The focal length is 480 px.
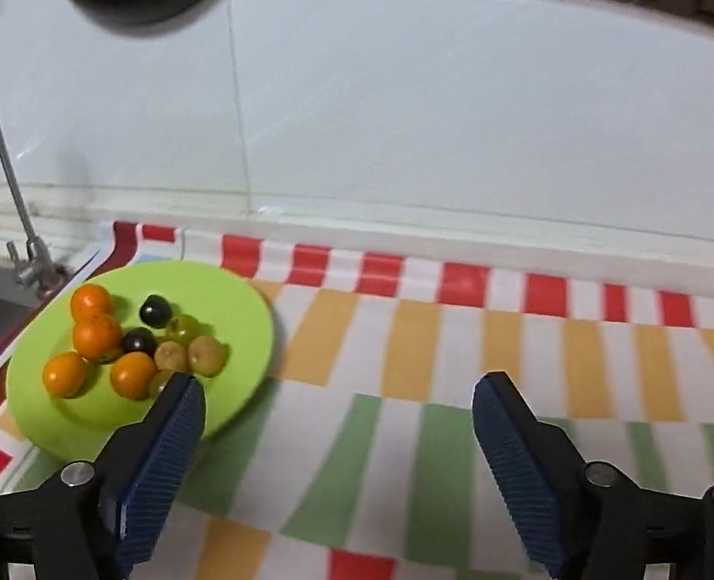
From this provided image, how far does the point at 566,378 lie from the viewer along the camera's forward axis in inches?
12.88

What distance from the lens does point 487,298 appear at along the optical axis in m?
0.399

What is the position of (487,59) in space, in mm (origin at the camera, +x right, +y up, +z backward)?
(101, 172, -319)

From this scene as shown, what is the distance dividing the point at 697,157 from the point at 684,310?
14.1 centimetres

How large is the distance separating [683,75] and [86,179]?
0.598 meters

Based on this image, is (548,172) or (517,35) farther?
(548,172)

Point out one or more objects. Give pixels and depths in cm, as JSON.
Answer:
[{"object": "plate", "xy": [248, 329], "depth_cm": 35.2}]

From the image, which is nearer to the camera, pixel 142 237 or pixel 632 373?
pixel 632 373

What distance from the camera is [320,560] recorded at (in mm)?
227

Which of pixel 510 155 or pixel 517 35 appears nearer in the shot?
pixel 517 35

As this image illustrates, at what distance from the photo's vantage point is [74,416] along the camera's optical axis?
0.939 feet

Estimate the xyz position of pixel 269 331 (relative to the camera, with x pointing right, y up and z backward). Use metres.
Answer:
(-0.063, -0.031, -0.343)

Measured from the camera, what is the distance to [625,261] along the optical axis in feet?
1.245

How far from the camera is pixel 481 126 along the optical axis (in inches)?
13.92

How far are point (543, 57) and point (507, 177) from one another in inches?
4.18

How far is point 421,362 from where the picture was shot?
347mm

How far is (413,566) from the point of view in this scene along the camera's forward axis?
0.734 ft

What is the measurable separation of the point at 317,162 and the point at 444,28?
0.520ft
